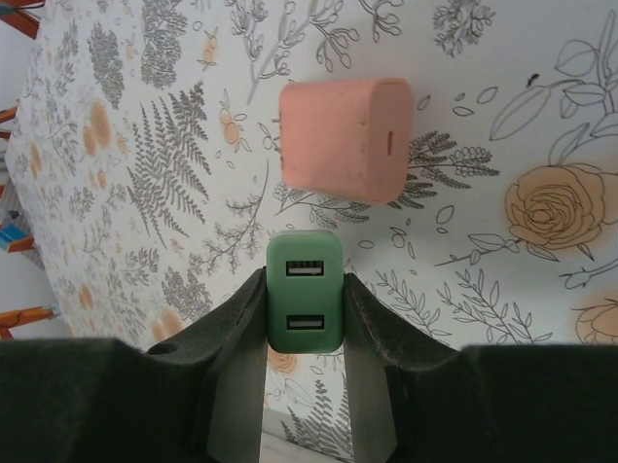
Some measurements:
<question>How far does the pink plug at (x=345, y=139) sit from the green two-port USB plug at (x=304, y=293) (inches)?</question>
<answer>Roughly 2.1 in</answer>
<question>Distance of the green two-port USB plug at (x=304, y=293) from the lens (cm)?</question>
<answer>Roughly 13.0 cm</answer>
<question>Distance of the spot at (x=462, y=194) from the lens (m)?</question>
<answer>Roughly 0.133 m</answer>
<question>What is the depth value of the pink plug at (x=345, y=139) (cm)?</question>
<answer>Roughly 12.7 cm</answer>
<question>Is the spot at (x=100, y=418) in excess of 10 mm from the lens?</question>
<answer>Yes</answer>
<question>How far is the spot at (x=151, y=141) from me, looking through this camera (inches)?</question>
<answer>Roughly 11.1 in</answer>
